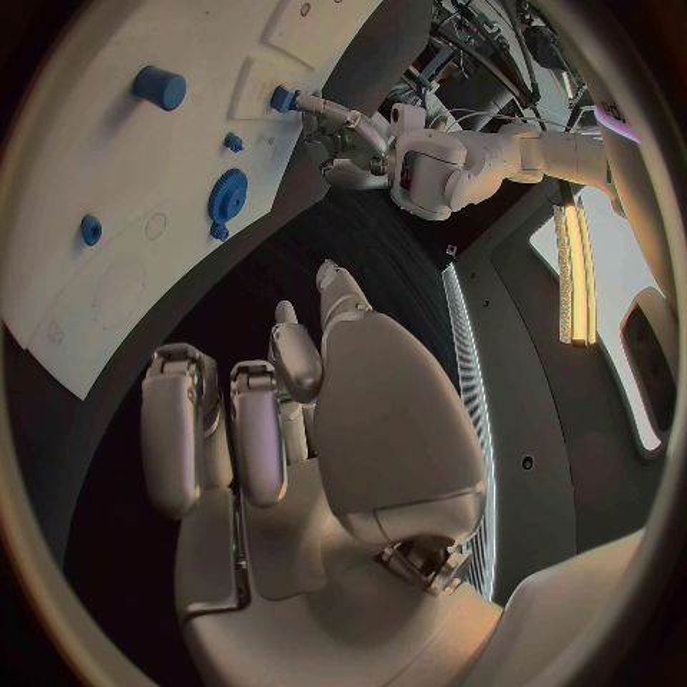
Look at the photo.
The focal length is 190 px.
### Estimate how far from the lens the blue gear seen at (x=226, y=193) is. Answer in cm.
18.0

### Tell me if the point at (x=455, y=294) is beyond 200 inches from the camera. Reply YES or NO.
NO

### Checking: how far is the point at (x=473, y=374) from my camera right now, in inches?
60.4

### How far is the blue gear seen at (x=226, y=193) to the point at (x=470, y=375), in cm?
197.4

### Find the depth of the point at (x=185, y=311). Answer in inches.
11.0

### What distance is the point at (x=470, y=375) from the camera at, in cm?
155.1

